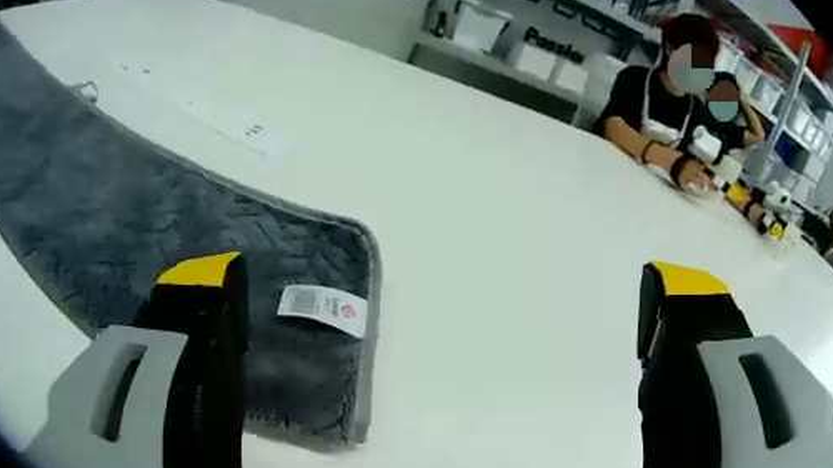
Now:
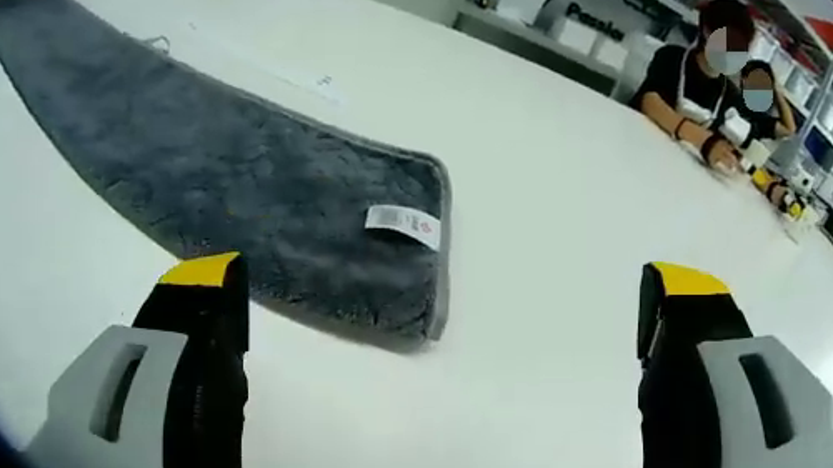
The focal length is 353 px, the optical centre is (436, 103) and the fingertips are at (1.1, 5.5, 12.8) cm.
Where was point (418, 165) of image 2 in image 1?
[344, 233]
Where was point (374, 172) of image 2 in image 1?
[293, 243]
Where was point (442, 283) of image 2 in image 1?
[364, 378]
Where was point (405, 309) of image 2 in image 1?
[319, 413]
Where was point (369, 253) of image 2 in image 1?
[282, 343]
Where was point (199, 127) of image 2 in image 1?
[112, 187]
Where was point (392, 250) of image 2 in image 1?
[309, 338]
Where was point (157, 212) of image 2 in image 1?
[65, 287]
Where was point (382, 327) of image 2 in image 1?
[295, 431]
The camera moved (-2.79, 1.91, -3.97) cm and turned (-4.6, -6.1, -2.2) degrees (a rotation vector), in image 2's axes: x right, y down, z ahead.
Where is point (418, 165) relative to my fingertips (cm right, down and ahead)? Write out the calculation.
Match in image 1: (344, 233)
Lens distortion: too large to triangulate
Depth ≈ 27.8 cm
Right of the camera = (x − centre x) × depth ÷ focal length = (418 − 436) × 27.8 ÷ 353 = -1.4 cm
Down from the camera = (y − centre y) × depth ÷ focal length = (165 − 103) × 27.8 ÷ 353 = 4.9 cm
Offset = (right, down, depth) − fingertips = (-1.4, 4.9, 27.8) − (1.1, 5.5, 12.8) = (-2.5, -0.6, 15.0) cm
Between the fingers? no
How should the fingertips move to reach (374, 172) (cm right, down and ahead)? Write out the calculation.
Match in image 1: (293, 243)
Lens distortion: too large to triangulate
Depth ≈ 26.6 cm
Right of the camera ≈ -4.8 cm
Down from the camera ≈ 5.3 cm
Offset = (right, down, depth) − fingertips = (-4.8, 5.3, 26.6) − (1.1, 5.5, 12.8) = (-5.9, -0.2, 13.8) cm
Between the fingers? no
